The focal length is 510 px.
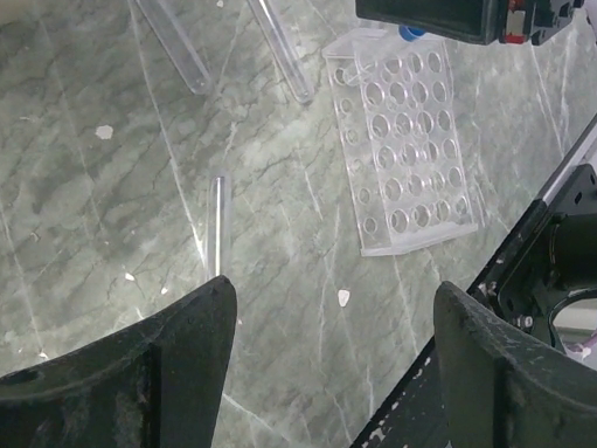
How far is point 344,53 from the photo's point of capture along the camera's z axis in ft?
1.063

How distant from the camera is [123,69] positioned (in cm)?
25.3

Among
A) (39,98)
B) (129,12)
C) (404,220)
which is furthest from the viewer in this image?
(404,220)

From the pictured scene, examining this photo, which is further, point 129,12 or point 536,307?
point 536,307

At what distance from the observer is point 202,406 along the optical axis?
120 mm

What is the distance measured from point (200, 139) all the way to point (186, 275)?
0.070 meters

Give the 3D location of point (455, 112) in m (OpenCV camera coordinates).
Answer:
(0.120, -0.085, 0.377)

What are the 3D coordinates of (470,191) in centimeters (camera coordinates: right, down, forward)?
(13.2, -2.5, 37.7)

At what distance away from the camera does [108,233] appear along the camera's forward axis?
0.799 ft

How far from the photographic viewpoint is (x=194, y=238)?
0.867 ft

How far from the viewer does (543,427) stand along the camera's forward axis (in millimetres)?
60

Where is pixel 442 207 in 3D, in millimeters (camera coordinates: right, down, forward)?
(104, -12, 357)

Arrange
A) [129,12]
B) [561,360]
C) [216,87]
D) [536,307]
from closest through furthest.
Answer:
[561,360] < [129,12] < [216,87] < [536,307]

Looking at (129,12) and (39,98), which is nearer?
(39,98)

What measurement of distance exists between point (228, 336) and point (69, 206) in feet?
0.422

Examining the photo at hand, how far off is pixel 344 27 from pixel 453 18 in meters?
0.125

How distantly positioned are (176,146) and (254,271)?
7.7 cm

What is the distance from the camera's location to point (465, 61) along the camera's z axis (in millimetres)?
388

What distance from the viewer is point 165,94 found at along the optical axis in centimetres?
26.2

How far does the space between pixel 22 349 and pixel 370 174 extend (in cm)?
21.1

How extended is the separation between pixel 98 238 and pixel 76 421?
0.607ft

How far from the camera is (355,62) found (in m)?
0.329

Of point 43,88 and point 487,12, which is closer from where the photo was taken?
point 487,12
